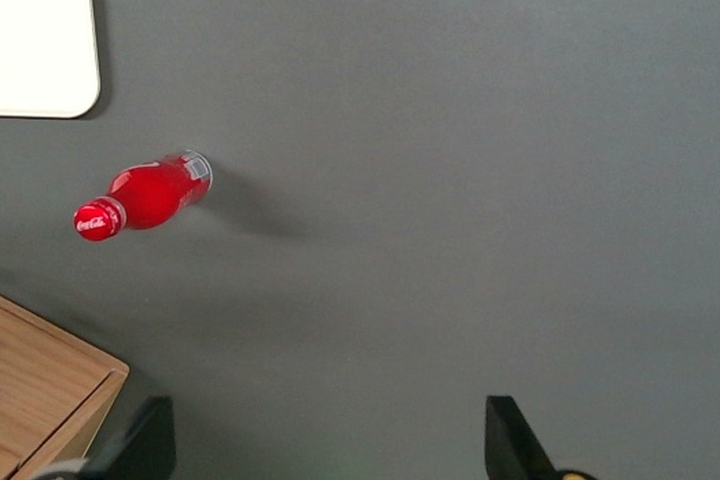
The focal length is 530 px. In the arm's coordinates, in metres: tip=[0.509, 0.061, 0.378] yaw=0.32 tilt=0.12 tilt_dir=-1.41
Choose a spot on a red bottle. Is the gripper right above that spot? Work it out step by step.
Red bottle: pixel (147, 193)
Going straight down, the gripper lands at: (355, 182)
Offset right in the image ~ -0.158 m
Offset up in the image ~ 0.016 m (measured parallel to the ground, though from here the point appears below the landing spot)
Image right, in the arm's axes = (cos(yaw), sin(yaw)) = (cos(0.32), sin(0.32)) = (0.949, 0.315)
Image up, in the arm's axes = (-sin(yaw), cos(yaw)) = (-0.315, 0.949)
Move = offset right * image right + offset up * image up = -0.158 * (0.949, 0.315) + 0.016 * (-0.315, 0.949) = (-0.155, -0.035) m
Target = tip + move = (0.509, 0.061) + (-0.155, -0.035) = (0.354, 0.026) m
Distance to move = sqrt((-0.155)**2 + (-0.035)**2) = 0.159 m
Lined up (within 0.02 m)? 0.159 >= 0.02, so no
